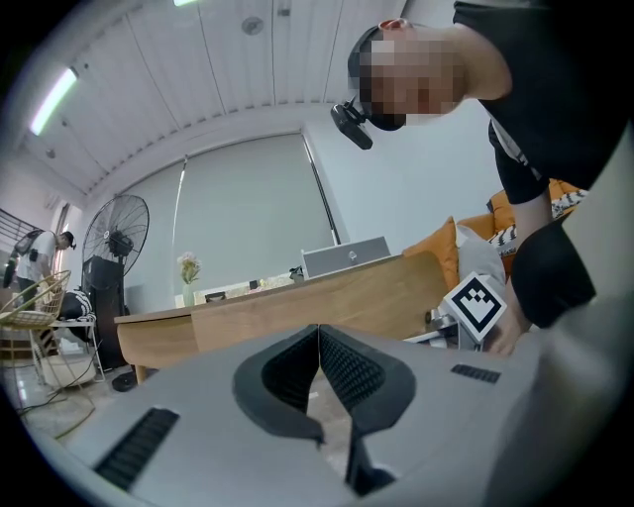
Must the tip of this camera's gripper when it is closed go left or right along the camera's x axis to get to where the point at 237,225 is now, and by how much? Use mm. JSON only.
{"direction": "left", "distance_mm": 832}

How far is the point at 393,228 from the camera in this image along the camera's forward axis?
4.730 feet

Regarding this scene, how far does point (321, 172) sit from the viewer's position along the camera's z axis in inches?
62.31

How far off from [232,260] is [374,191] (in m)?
1.640

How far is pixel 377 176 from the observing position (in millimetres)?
1576

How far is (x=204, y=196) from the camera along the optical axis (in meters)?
1.416

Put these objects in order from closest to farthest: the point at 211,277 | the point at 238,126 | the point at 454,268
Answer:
1. the point at 454,268
2. the point at 211,277
3. the point at 238,126

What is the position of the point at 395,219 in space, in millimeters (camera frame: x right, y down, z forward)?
(823, -352, 1471)

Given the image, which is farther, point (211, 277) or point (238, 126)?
point (238, 126)

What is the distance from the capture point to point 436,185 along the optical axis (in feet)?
4.036

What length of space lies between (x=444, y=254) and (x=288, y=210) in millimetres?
1372

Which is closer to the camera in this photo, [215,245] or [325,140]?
[215,245]

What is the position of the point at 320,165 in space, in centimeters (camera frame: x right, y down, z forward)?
(2.3, -98.1, 155.5)

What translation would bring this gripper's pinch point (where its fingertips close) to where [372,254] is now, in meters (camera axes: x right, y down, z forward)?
(0.135, -0.046, 0.268)

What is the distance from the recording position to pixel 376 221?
4.701ft

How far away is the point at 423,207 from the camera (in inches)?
54.70

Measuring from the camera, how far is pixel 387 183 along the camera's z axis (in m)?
1.576

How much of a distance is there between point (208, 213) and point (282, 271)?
105.0 centimetres

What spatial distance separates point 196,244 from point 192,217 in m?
0.334

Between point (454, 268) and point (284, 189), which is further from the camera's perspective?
point (284, 189)

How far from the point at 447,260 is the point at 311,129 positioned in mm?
2057

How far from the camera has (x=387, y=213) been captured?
1.478 m

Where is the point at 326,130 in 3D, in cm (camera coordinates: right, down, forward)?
(10.4, -160.0, 163.5)

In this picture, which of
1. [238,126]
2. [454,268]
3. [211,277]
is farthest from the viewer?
[238,126]

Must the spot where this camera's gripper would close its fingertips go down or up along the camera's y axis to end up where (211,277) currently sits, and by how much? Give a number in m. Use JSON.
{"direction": "down", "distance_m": 0.192}

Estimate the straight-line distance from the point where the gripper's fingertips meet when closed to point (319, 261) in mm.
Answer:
247

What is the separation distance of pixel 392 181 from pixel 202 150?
2.574 m
